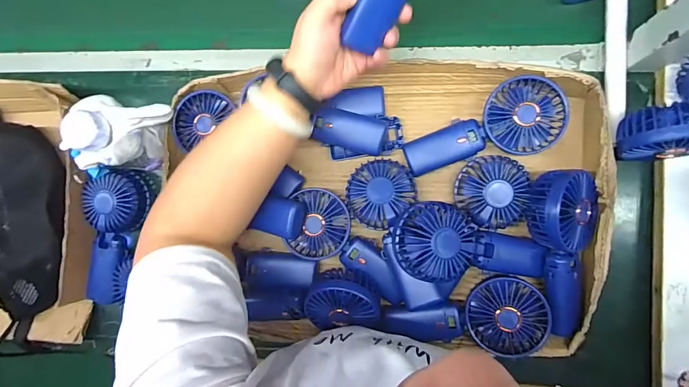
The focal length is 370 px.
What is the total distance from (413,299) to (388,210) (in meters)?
0.105

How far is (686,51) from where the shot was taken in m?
0.391

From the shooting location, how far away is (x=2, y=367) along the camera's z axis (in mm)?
1347

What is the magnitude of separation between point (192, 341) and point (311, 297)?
171mm

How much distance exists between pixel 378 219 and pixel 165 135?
286mm

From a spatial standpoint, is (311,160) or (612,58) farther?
(311,160)

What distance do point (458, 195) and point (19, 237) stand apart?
0.575 m

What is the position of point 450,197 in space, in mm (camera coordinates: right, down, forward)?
(132, 5, 465)

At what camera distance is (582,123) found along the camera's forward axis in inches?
17.48

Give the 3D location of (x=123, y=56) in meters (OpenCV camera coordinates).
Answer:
(-0.318, -0.198, 0.539)

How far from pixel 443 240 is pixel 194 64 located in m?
0.416

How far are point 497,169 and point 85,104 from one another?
1.500ft

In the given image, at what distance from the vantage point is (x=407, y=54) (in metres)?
0.491

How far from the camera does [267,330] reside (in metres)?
0.479

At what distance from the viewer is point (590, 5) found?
460 millimetres

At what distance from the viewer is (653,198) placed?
43.1 centimetres

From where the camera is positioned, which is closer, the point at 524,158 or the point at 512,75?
the point at 512,75

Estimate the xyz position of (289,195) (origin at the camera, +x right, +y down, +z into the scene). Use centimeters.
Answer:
(-6.7, 0.3, 46.2)

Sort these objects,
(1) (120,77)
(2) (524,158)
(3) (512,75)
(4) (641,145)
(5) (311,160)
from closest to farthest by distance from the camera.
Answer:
(4) (641,145) < (3) (512,75) < (2) (524,158) < (1) (120,77) < (5) (311,160)

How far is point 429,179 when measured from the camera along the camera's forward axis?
1.560 feet

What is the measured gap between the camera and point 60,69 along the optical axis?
52.7 centimetres

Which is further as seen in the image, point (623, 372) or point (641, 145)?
point (623, 372)

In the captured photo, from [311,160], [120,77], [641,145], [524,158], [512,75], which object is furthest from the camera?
[311,160]
